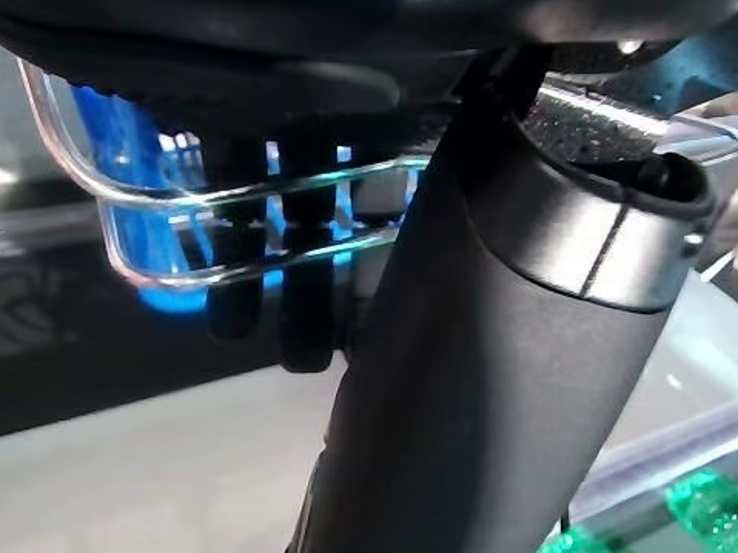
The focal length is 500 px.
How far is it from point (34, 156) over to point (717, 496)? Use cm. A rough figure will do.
73 centimetres
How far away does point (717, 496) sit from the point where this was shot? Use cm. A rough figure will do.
43 centimetres
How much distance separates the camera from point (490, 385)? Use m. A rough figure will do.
0.07 metres
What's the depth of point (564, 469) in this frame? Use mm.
80 millimetres
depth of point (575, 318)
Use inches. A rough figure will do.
3 inches
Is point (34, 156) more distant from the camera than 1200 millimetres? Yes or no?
no
